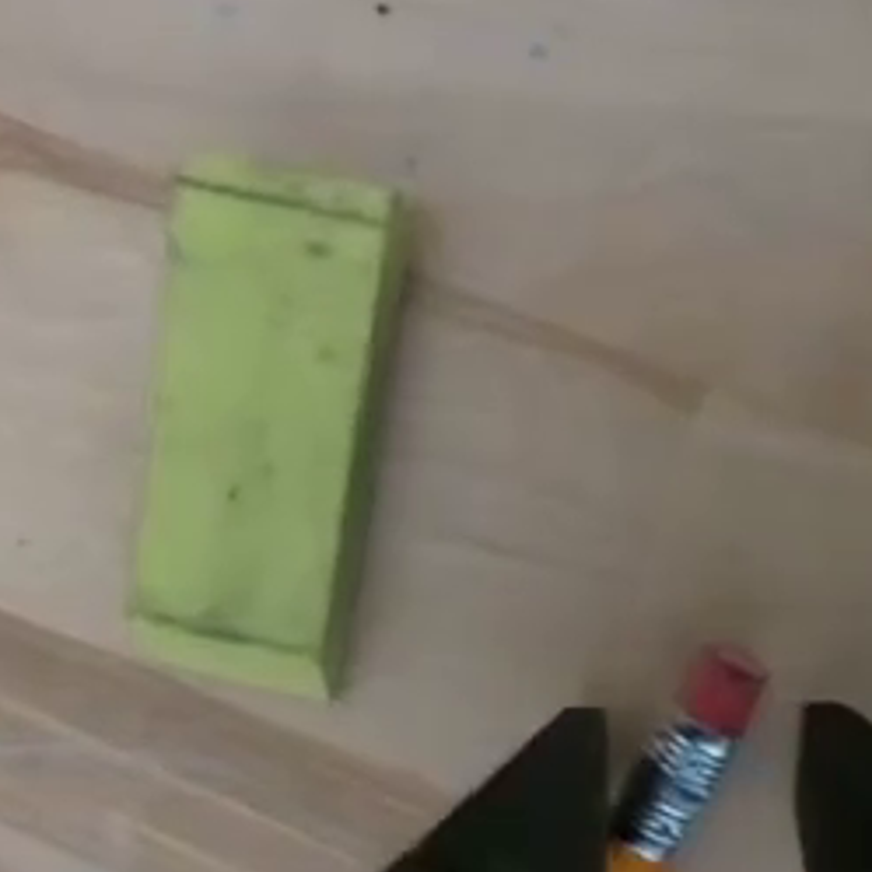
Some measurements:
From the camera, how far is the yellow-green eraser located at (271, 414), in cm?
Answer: Around 8.6 centimetres.
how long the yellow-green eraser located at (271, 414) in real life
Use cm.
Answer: 3.9 centimetres end to end.
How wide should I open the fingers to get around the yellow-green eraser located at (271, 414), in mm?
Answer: 17 millimetres, roughly.
